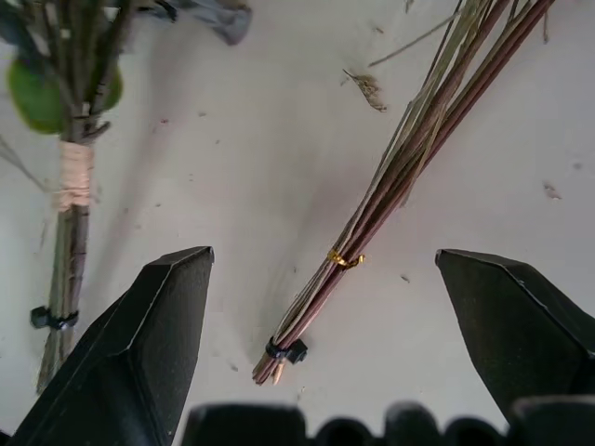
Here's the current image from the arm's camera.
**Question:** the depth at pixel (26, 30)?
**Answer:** 0.111 m

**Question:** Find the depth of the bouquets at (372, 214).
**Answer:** 0.127 m

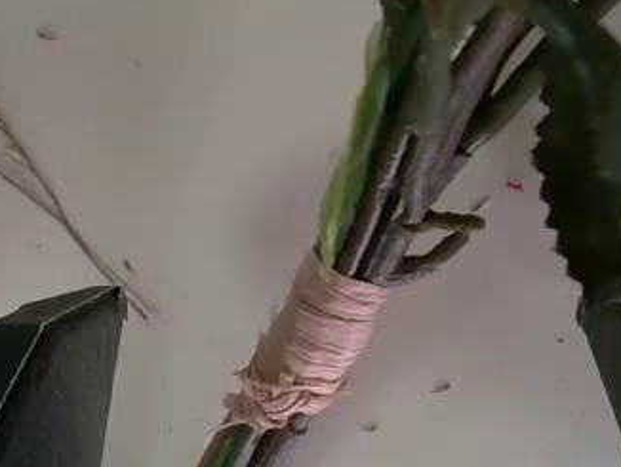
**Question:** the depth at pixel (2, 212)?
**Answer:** 0.143 m

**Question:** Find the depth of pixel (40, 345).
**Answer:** 0.075 m

